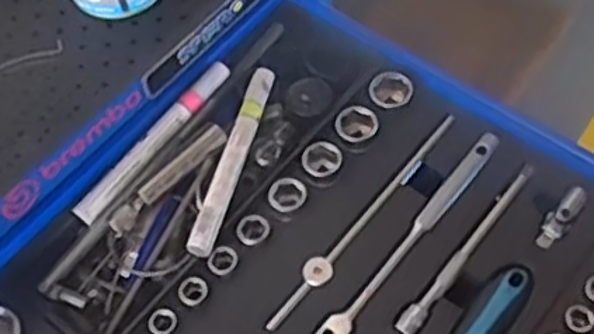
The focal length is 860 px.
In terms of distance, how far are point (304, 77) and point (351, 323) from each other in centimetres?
17.7

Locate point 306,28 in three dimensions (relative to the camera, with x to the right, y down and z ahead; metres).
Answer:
(0.007, -0.101, 0.624)

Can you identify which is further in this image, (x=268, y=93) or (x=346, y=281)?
(x=268, y=93)

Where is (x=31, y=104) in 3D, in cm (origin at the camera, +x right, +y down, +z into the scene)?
(-15.9, -3.7, 51.4)

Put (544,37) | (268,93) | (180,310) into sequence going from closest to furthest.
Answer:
(180,310) < (268,93) < (544,37)

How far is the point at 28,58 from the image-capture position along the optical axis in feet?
1.74

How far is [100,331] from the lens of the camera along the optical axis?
1.746 ft

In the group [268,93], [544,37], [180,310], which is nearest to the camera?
[180,310]

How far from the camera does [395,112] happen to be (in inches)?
22.97

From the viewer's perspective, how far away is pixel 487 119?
1.888 ft

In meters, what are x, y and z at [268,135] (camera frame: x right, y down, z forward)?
(-0.019, -0.021, 0.579)

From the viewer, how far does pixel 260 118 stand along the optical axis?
57.9 centimetres

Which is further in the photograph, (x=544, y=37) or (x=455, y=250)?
(x=544, y=37)

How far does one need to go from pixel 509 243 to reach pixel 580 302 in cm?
5.6

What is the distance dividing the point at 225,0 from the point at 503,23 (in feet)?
4.57

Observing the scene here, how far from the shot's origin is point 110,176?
1.839 feet

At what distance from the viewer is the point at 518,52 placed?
1.89 m

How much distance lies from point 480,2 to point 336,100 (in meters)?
1.32

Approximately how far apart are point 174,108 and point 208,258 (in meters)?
0.11

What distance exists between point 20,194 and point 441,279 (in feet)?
0.85

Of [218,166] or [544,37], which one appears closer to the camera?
[218,166]

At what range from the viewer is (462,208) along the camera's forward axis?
0.55 m

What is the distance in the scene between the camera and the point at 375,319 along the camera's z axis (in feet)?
1.69
